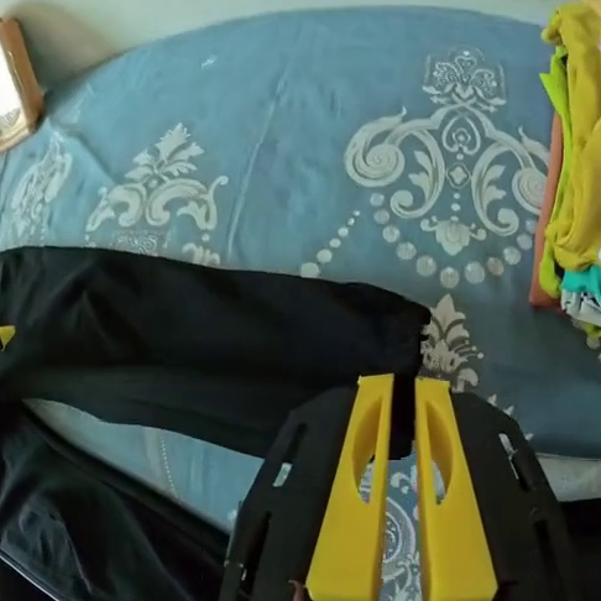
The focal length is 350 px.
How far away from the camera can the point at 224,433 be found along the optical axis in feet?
0.969

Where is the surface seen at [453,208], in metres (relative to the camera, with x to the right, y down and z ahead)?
(0.135, -0.091, 0.301)

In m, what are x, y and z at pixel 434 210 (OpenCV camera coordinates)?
(0.118, -0.087, 0.305)

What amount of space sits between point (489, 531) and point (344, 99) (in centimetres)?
43.2

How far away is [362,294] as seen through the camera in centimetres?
28.9

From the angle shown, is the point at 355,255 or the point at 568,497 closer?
the point at 568,497

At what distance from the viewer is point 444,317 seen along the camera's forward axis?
272mm

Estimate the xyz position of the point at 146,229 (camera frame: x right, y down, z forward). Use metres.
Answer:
(-0.188, -0.091, 0.417)

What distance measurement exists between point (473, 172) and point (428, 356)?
0.623ft

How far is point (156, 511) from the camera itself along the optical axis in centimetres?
30.5

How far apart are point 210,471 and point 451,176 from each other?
1.186 ft

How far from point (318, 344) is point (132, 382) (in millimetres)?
192

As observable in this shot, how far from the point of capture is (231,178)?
39.2 cm

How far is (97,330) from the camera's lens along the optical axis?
37.9 cm

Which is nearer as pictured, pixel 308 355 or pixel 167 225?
pixel 308 355

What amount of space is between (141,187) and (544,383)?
508mm

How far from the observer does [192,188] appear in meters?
0.409

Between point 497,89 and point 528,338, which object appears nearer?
point 528,338

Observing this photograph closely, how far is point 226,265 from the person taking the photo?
35.9 centimetres

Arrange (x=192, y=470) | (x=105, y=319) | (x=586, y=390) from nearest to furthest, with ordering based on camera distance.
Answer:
(x=586, y=390)
(x=192, y=470)
(x=105, y=319)

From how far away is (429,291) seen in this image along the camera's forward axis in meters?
0.283

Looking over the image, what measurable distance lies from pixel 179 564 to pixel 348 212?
378mm

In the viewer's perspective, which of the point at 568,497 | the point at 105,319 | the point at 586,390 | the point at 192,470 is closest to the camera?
the point at 568,497
